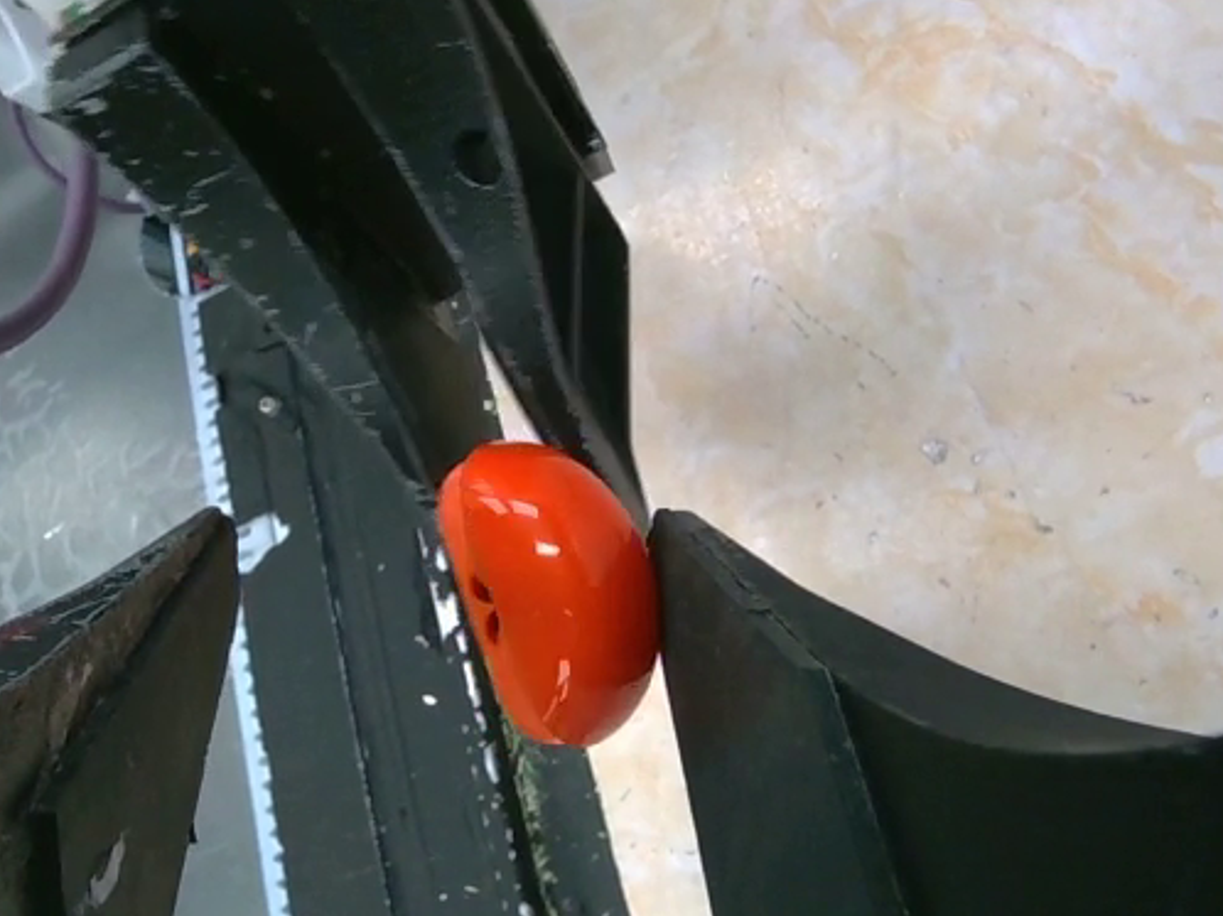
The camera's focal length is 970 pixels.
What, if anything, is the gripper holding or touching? The gripper's right jaw appears to be touching a glossy, rounded red-orange object.
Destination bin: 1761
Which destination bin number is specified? Bin 1761
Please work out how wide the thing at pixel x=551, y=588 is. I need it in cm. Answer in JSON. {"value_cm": 3.1}
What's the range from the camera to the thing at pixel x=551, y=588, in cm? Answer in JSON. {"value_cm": 14.1}
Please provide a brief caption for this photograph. Shiny red object between dark gripper jaws
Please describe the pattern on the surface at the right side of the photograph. The surface has a mottled, marble-like pattern in cream, white and pale orange.
